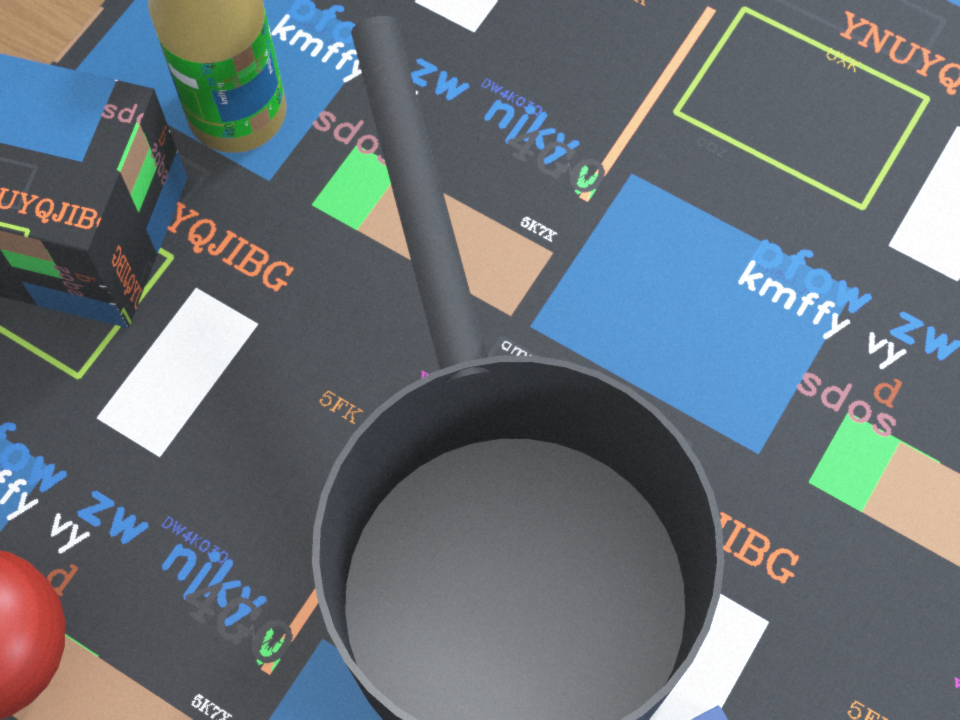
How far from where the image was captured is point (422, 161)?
681 millimetres

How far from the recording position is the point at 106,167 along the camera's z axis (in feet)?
2.33

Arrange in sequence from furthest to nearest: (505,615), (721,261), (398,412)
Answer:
(721,261) > (505,615) > (398,412)

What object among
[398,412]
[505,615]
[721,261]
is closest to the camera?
[398,412]

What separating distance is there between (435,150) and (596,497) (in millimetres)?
210

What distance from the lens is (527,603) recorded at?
27.99 inches

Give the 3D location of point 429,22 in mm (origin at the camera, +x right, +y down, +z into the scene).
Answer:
(-28, -187, 843)

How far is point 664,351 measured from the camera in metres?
0.76

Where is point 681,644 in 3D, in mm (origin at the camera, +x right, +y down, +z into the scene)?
(92, 130, 698)

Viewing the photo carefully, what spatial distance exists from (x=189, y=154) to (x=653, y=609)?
34.2 centimetres

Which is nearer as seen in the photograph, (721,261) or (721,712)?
(721,712)

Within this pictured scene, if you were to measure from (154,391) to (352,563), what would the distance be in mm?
136

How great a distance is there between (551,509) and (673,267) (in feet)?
0.48

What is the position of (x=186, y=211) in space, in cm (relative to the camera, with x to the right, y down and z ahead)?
(-15.4, -7.8, 79.8)

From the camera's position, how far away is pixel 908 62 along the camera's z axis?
830 mm

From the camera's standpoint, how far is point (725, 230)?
791 mm

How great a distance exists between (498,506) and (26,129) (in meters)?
0.29

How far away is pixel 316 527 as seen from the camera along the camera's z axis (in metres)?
0.63

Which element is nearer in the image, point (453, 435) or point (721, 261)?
point (453, 435)

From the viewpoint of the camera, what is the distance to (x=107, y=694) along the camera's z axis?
70.0cm

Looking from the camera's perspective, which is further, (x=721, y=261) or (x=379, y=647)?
(x=721, y=261)

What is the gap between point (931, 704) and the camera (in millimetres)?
695

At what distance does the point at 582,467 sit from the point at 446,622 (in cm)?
10.0
